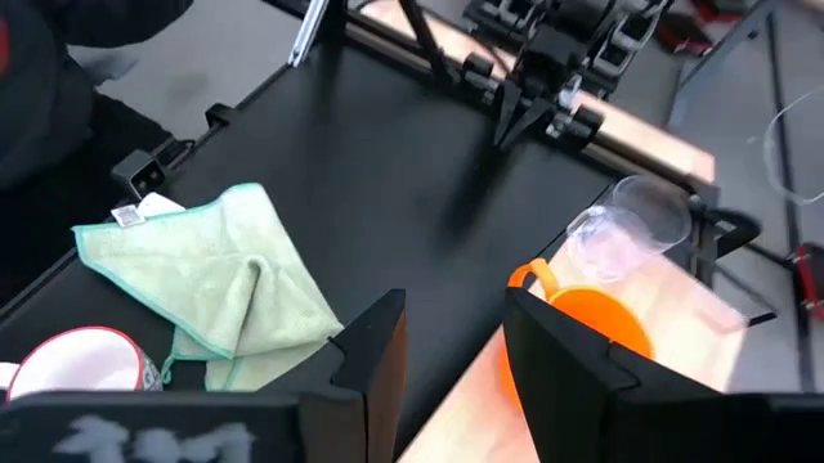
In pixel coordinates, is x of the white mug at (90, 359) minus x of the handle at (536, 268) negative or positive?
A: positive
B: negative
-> B
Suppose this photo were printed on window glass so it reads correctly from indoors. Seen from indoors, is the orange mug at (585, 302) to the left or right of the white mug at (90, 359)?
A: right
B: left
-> A
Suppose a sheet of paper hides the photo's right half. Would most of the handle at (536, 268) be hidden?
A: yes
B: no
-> A
